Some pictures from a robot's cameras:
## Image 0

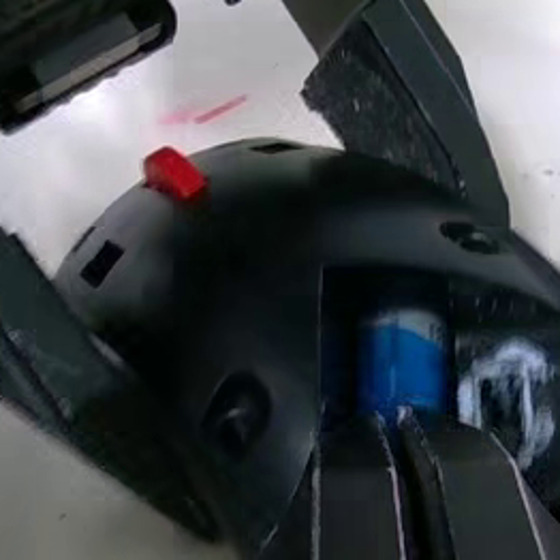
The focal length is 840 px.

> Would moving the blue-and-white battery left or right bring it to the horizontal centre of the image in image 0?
Left.
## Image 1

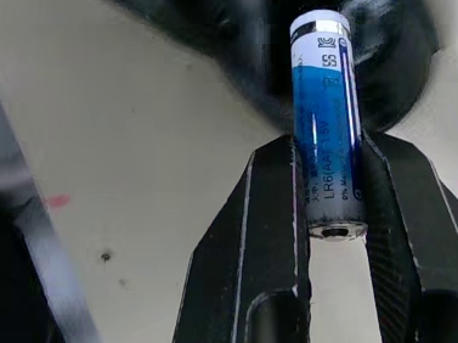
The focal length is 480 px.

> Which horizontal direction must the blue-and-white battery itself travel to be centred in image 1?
Left.
